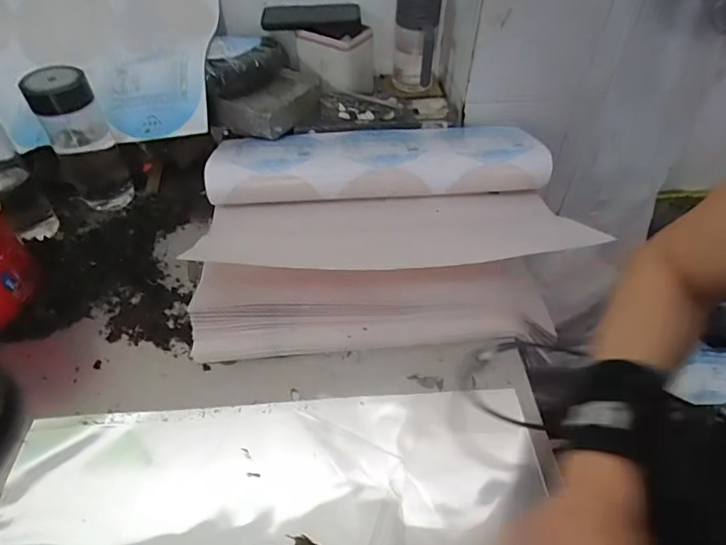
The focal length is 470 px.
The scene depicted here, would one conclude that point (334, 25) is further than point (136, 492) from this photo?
Yes

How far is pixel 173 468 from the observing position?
0.438 m

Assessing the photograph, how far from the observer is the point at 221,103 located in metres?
0.760

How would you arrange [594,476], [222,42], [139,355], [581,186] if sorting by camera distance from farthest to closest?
[581,186] > [222,42] > [139,355] > [594,476]

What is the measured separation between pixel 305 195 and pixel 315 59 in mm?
283

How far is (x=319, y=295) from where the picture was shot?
0.542m

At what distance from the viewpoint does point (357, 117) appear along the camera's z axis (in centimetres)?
81.2

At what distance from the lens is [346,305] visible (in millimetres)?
550

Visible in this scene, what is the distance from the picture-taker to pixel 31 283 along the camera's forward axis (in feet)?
1.905

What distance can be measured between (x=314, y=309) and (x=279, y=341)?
0.056m

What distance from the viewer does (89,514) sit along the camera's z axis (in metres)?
0.411

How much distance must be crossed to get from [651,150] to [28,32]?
1.103 m

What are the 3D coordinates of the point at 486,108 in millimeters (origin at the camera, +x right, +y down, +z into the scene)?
(222, -292, 865)

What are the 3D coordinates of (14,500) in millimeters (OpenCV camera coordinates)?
(-318, 209, 420)

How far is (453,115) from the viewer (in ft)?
2.718

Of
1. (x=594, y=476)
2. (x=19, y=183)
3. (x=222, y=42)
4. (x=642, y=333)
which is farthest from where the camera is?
(x=222, y=42)

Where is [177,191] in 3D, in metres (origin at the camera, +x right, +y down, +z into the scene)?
(-0.293, -0.127, 0.763)

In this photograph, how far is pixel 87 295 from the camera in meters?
0.599

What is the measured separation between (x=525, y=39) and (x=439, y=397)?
1.908 feet

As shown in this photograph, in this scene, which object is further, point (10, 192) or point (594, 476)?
point (10, 192)

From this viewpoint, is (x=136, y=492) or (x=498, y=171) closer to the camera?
(x=136, y=492)

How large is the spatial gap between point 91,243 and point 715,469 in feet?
2.403

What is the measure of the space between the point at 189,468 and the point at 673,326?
438 millimetres
